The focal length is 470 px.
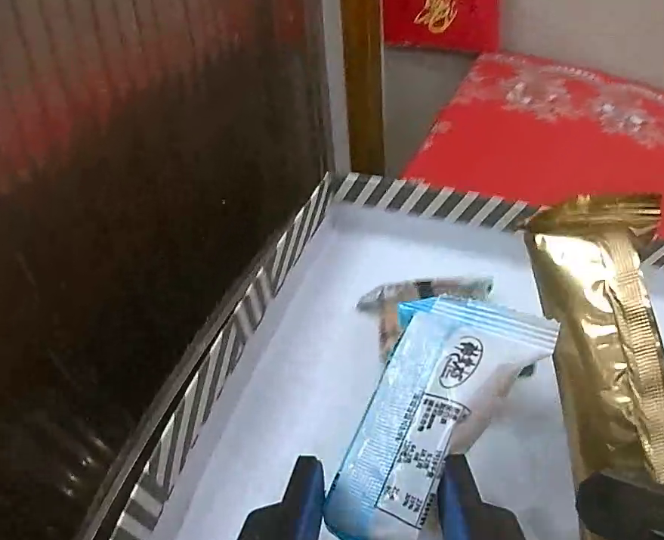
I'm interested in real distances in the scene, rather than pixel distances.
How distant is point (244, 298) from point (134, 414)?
305 millimetres

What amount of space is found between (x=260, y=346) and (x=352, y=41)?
55.5 cm

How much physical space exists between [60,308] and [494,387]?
323 millimetres

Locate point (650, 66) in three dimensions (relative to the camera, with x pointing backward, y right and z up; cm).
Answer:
(-50.8, 44.0, 31.9)

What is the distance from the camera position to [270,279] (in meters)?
0.202

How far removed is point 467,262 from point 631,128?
0.317 m

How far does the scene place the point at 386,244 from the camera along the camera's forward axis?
0.254 m

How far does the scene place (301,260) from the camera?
0.229 meters

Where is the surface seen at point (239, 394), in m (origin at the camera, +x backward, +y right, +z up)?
(-0.186, -0.039, -0.051)

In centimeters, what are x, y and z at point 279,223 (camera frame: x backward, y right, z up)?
(-63.7, -7.3, 6.5)

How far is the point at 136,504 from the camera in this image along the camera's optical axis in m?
0.123

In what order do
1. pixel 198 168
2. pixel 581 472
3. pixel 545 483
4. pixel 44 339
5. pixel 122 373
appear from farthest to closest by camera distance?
pixel 198 168 → pixel 122 373 → pixel 44 339 → pixel 545 483 → pixel 581 472

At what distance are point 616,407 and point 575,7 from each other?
0.640 m

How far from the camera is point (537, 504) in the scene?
140 millimetres

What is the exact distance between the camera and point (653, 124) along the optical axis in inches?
16.08

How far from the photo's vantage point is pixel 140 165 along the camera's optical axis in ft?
1.214

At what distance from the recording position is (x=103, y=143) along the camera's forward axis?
1.062ft

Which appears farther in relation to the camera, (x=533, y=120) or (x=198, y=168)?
(x=198, y=168)

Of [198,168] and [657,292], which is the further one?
[198,168]

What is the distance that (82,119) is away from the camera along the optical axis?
299mm

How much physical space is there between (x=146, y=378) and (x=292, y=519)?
1.263 feet

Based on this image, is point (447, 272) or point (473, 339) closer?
point (473, 339)

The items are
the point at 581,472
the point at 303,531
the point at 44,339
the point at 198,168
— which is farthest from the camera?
the point at 198,168
